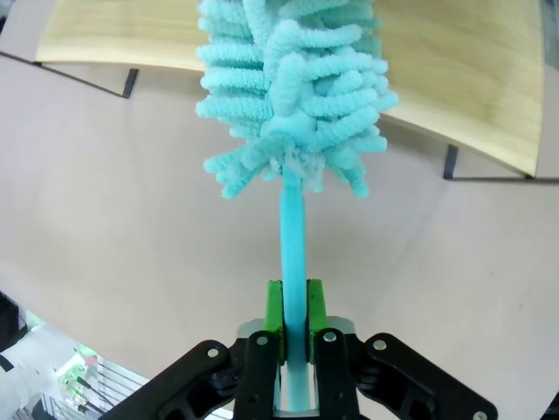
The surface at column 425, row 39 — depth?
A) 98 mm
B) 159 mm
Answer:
B
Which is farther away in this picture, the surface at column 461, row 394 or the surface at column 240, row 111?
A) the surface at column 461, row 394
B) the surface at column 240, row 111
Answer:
B
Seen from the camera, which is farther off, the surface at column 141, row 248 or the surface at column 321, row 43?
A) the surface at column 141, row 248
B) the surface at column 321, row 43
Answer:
A
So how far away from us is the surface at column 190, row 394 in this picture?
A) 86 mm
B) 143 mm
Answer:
A
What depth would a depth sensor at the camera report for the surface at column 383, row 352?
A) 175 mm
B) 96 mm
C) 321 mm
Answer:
B
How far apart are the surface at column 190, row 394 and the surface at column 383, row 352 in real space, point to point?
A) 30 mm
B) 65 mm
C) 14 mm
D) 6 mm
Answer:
B
